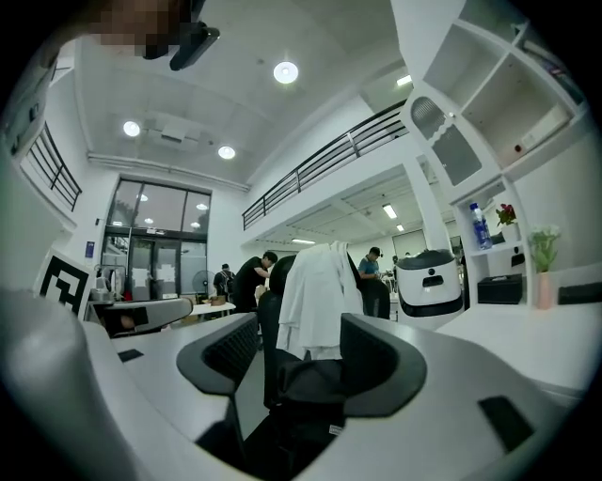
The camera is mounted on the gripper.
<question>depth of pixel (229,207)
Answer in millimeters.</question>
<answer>5065 mm</answer>
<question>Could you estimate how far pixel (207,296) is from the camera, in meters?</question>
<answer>3.915 m</answer>
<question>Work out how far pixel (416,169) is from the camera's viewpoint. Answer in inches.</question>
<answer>59.7 in</answer>
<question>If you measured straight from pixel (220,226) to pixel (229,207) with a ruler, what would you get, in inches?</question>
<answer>35.3 in</answer>
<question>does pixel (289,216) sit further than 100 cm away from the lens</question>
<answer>yes</answer>
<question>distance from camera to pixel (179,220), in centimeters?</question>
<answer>390.4 cm</answer>
